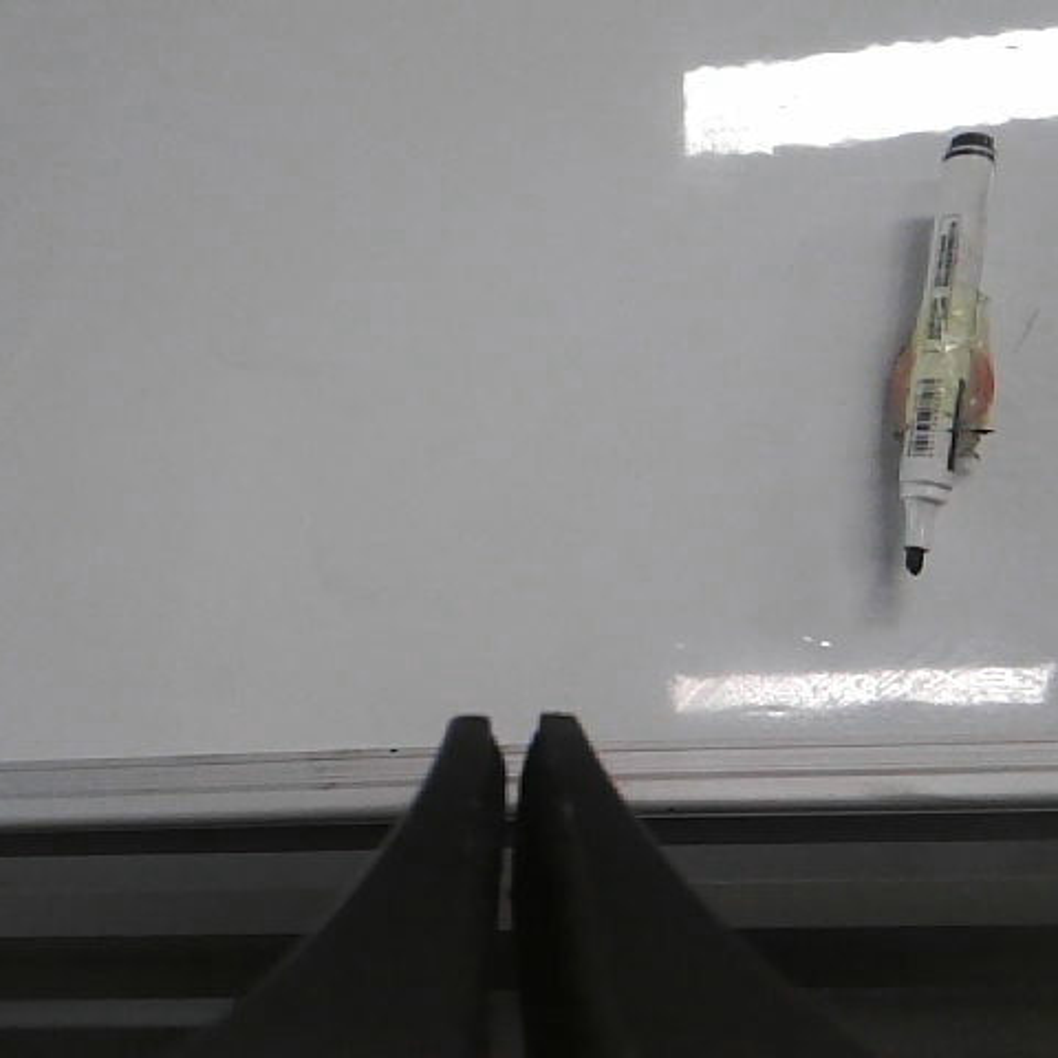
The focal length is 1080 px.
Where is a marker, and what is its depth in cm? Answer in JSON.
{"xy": [944, 384], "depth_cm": 31.6}
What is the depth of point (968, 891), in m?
0.334
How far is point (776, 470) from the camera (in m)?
0.337
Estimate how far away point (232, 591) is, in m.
0.341
